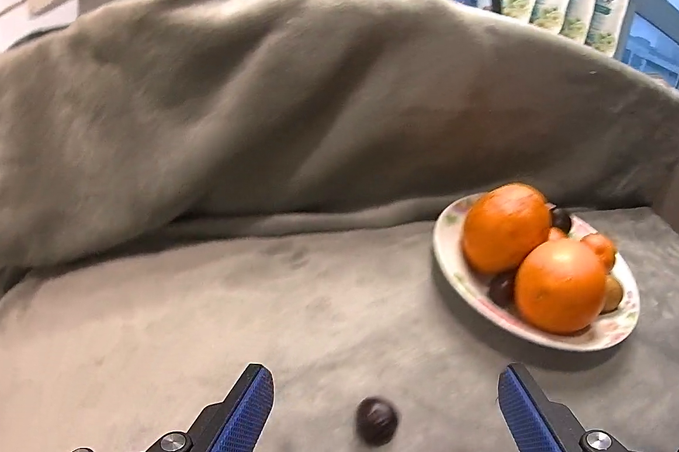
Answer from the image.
In a list sorted by increasing x-coordinate, would an object exactly at the image centre come before or after the grey sofa cushion at (159,353)?
after

Would you need to subtract from the floral plate at (621,335)'s x-coordinate to reach the centre's x?
yes

